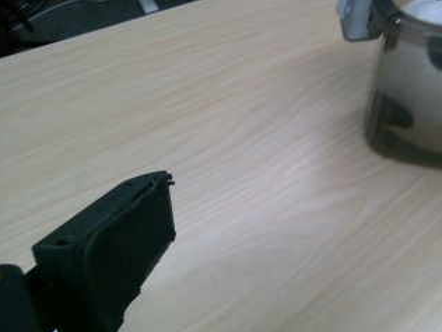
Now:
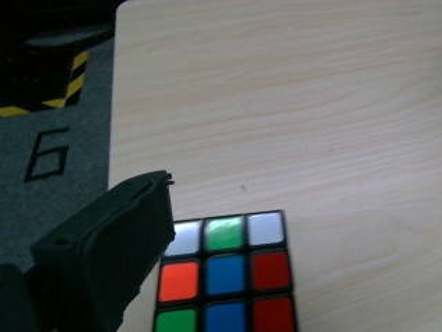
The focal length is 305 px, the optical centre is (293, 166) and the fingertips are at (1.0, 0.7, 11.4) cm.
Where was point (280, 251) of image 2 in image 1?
out of view
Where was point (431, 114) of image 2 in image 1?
[267, 142]
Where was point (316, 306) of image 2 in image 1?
out of view
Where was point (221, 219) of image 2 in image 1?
out of view
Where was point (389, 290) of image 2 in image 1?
out of view
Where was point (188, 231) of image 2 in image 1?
out of view
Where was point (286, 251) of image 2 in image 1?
out of view
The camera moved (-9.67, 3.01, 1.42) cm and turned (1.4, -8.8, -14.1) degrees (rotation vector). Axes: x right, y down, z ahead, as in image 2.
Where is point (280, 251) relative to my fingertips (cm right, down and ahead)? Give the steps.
Match in image 1: out of view, so can't triangulate
Depth ≈ 13.1 cm
Right of the camera = (x - centre x) · depth / focal length = (280 - 293) · 13.1 / 305 = -0.6 cm
Down from the camera = (y - centre y) · depth / focal length = (251 - 166) · 13.1 / 305 = 3.7 cm
Offset = (right, down, depth) - fingertips = (-0.6, 3.7, 13.1) - (1.0, 0.7, 11.4) = (-1.6, 3.0, 1.7) cm
Between the fingers? no
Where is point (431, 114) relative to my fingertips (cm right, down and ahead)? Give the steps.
Match in image 1: (267, 142)
Lens distortion: small
With the camera's turn undone = (267, 142) rotated by (-1.4, 8.8, 14.1) degrees = (319, 150)
Disparity in x = 319 - 431 = -112 px
Pixels from centre = 319 - 293 = 26 px
Depth = (focal length · move right - pixels from centre · move ahead) / disparity = (305 · (-9.67) - 26 · 1.42) / (-112) = (-2949.35 - 36.92) / (-112) = -2986.27 / (-112) = 26.7 cm
Right of the camera = (x - centre x) · depth / focal length = (431 - 293) · 26.7 / 305 = 12.1 cm
Down from the camera = (y - centre y) · depth / focal length = (114 - 166) · 26.7 / 305 = -4.6 cm
Offset = (right, down, depth) - fingertips = (12.1, -4.6, 26.7) - (1.0, 0.7, 11.4) = (11.1, -5.3, 15.3) cm
Between the fingers? no
